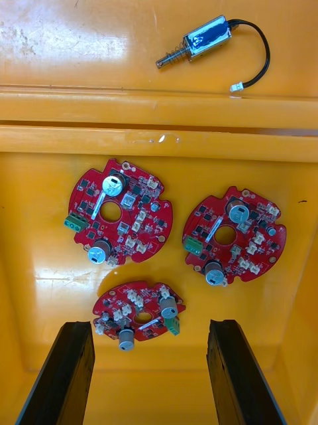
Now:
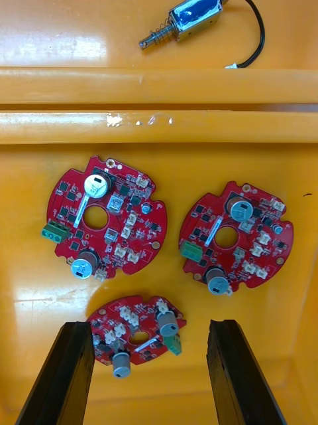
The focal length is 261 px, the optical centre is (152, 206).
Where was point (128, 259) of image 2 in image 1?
[137, 249]
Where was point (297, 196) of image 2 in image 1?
[293, 202]
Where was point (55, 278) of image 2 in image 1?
[73, 261]
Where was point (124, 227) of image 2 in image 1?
[135, 222]
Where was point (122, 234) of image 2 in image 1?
[132, 228]
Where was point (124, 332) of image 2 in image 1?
[130, 312]
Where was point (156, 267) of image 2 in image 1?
[161, 258]
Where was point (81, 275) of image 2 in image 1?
[95, 261]
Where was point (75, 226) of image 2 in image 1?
[93, 218]
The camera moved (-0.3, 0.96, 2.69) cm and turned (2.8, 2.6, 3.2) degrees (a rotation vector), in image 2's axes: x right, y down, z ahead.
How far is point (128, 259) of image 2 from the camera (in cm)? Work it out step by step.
In image 1: (137, 249)
Lens distortion: small
With the camera's turn undone = (137, 249) rotated by (-2.8, -2.6, -3.2) degrees = (128, 264)
Disparity in y = 264 - 259 = 5 px, too small to triangulate
Depth ≈ 20.1 cm
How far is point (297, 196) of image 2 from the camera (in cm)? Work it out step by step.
In image 1: (293, 202)
Lens distortion: small
With the camera's turn undone = (293, 202) rotated by (-2.8, -2.6, -3.2) degrees = (278, 207)
Disparity in x = 278 - 297 = -19 px
Pixels from centre = 278 - 152 = 126 px
Depth = (focal length · move right - pixels from centre · move ahead) / disparity = (261 · (-0.3) - 126 · 2.69) / (-19) = (-78.3 - 338.94) / (-19) = -417.24 / (-19) = 22.0 cm
